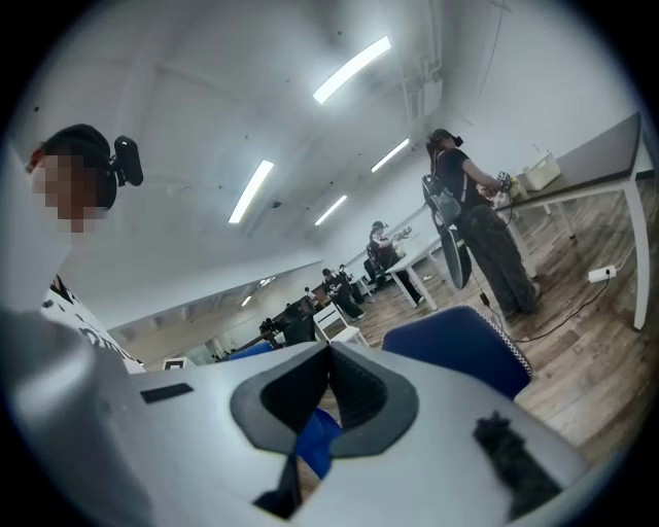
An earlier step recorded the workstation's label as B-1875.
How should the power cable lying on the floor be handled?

It should be moved aside gently, without pulling on it, so that nobody trips over it.

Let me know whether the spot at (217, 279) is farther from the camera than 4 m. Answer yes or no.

No

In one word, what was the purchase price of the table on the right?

Unknown

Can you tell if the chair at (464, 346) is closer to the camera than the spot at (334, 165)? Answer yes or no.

Yes

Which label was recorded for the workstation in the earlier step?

The label was B-1875.

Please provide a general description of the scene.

The photo shows a tilted, wide-angle view of a bright room with white walls, a wood-look floor and long ceiling lights. Several people are present, some of them standing or working at tables, and there is seating among the furniture. Dark gripper jaws are visible in the foreground.

